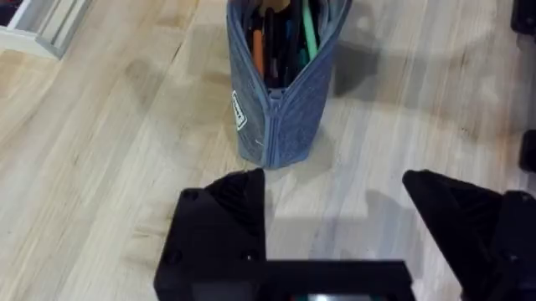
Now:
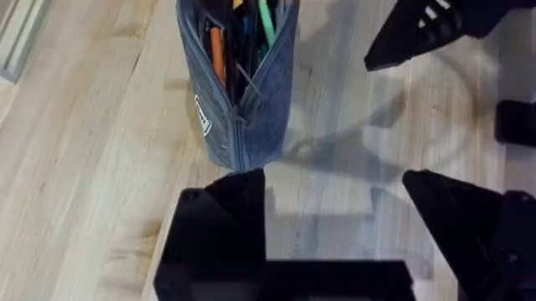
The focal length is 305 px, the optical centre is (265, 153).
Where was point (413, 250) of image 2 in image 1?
[427, 264]
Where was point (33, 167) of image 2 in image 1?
[70, 140]
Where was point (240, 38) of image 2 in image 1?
[282, 41]
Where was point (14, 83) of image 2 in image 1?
[59, 58]
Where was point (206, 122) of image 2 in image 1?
[241, 117]
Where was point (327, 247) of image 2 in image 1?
[343, 251]
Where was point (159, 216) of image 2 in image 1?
hidden
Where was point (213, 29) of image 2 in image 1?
[255, 29]
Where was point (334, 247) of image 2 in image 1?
[350, 252]
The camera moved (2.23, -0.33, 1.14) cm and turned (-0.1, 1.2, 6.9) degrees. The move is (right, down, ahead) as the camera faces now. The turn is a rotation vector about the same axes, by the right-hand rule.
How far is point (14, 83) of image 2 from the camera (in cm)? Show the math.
Same point in image 1: (59, 58)
Lens distortion: small
Without the rotation = (59, 58) rotated by (0.1, -1.2, -6.9) degrees = (39, 82)
Disparity in x = 39 - 14 = 25 px
Pixels from centre = 39 - 265 = -226 px
Depth = (focal length × move right - pixels from centre × move ahead) / disparity = (305 × 2.23 - (-226) × 1.14) / 25 = (680.15 - (-257.64)) / 25 = 937.79 / 25 = 37.5 cm
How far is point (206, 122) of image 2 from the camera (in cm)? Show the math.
Same point in image 1: (241, 117)
Lens distortion: small
Without the rotation = (241, 117) rotated by (0.1, -1.2, -6.9) degrees = (230, 120)
Disparity in x = 230 - 206 = 24 px
Pixels from centre = 230 - 265 = -35 px
Depth = (focal length × move right - pixels from centre × move ahead) / disparity = (305 × 2.23 - (-35) × 1.14) / 24 = (680.15 - (-39.9)) / 24 = 720.05 / 24 = 30.0 cm
